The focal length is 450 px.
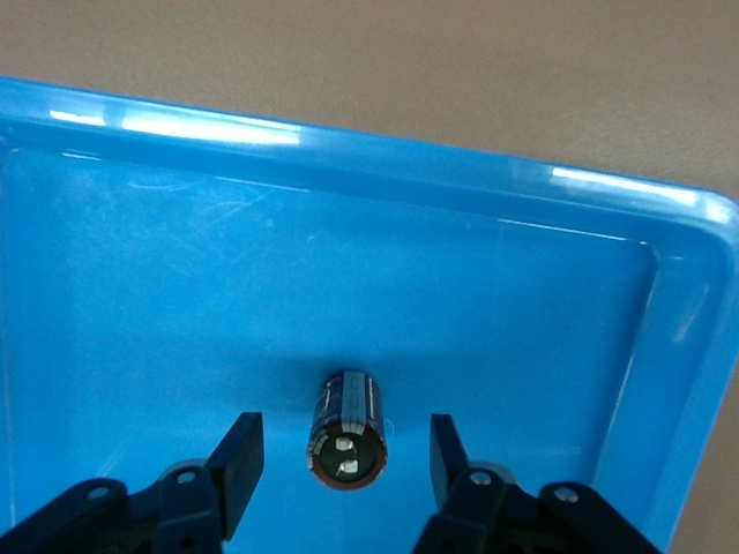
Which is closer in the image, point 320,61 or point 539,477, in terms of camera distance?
point 320,61

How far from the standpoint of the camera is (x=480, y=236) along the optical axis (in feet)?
0.641

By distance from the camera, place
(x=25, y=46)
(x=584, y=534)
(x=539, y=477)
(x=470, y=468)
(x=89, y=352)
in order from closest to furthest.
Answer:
(x=584, y=534) → (x=470, y=468) → (x=25, y=46) → (x=89, y=352) → (x=539, y=477)

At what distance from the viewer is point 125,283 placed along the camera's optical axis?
19.3 cm

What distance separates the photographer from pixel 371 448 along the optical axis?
0.539 feet

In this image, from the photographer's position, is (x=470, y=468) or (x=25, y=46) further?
(x=25, y=46)

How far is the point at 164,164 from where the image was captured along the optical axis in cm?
18.0

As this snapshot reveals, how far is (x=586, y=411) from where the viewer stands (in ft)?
0.714

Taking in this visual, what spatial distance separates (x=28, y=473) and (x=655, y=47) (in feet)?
1.113

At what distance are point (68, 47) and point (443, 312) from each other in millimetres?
186

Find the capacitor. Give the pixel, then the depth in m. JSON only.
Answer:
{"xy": [346, 429], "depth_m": 0.163}

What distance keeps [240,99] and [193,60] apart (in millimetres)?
23

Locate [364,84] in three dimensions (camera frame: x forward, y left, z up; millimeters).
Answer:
(180, 4, 80)

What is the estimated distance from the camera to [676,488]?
19.7 cm

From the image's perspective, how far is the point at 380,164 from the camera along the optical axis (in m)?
0.160

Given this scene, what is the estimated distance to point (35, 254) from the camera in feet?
0.619

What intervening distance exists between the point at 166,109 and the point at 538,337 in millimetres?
179

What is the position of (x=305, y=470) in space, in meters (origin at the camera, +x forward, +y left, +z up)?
(0.219, 0.033, -0.093)
